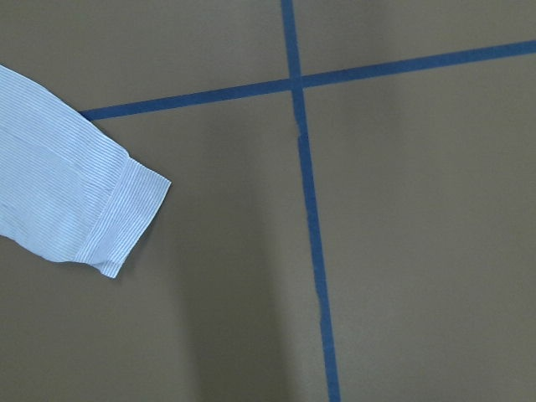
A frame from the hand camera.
The cuff: how long, in m? Roughly is fine. -> 0.10 m
From the camera, how far is the cuff, in m? Roughly is fine. -> 0.35 m
How far does the camera sit from the sleeve, in m? Roughly is fine. -> 0.35 m
